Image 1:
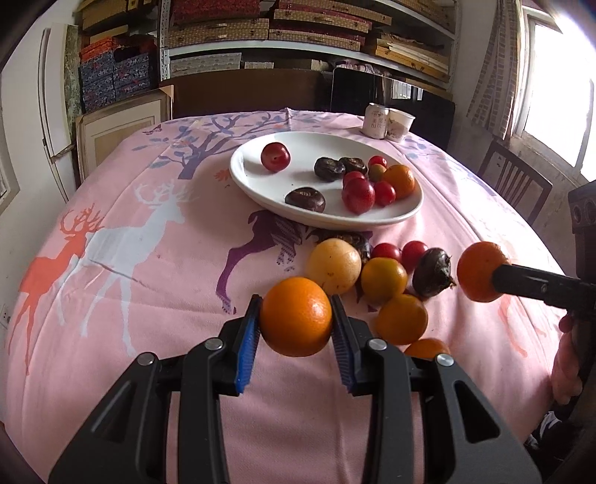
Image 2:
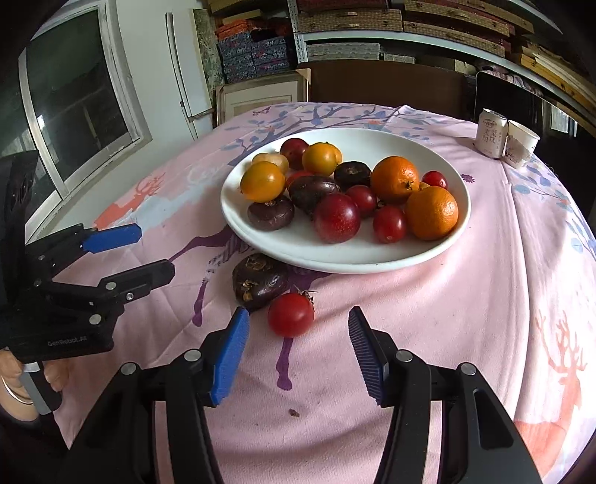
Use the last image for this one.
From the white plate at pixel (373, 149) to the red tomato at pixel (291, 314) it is 0.256m.
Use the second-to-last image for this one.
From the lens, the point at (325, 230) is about 0.233m away.
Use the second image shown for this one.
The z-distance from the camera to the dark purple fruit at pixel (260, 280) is 0.158m.
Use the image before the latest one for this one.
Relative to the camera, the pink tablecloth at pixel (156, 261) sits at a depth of 0.187m.
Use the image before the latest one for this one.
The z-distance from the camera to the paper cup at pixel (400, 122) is 0.489m.
